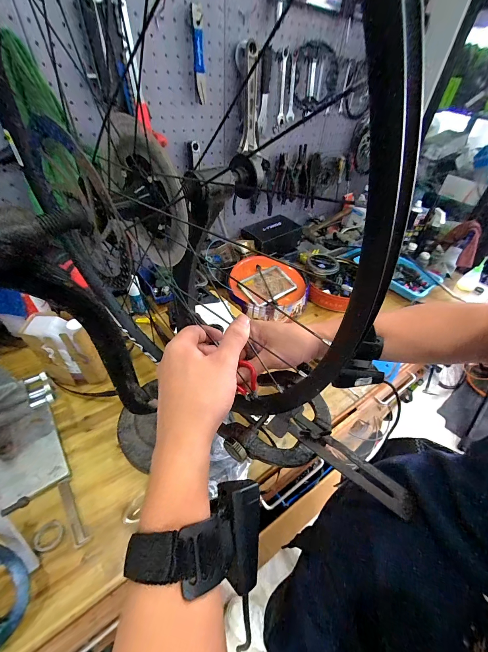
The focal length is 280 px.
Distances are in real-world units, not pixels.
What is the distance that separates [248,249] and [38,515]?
0.95 meters

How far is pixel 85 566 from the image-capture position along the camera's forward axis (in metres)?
0.48

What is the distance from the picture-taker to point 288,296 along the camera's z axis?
95.8 cm

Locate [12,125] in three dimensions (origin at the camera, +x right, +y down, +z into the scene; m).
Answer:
(-0.488, -0.421, 0.634)

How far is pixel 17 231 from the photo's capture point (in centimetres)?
72.6

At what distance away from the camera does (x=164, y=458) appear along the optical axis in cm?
19.4

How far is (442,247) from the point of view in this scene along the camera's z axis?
4.122 feet

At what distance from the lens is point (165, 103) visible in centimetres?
76.1

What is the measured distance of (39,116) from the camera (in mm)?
641

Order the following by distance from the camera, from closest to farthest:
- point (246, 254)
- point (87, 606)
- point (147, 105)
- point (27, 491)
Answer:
1. point (87, 606)
2. point (27, 491)
3. point (147, 105)
4. point (246, 254)

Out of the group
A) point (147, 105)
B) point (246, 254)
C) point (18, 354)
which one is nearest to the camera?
point (147, 105)

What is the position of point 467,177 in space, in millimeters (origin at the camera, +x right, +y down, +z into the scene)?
(1029, -675, 1251)

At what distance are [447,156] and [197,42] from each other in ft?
4.22

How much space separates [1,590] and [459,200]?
1.96 meters

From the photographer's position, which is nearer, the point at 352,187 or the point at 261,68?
the point at 261,68

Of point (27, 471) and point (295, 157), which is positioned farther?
point (295, 157)

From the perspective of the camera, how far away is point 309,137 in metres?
1.10

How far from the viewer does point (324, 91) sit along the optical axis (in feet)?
3.11

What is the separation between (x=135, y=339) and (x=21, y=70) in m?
0.58

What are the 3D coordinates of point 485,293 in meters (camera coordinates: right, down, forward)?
(1.094, -0.144, 1.205)

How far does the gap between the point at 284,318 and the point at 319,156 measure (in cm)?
71.0

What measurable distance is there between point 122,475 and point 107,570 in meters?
0.16

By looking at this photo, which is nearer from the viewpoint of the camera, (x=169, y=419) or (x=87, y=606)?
(x=169, y=419)
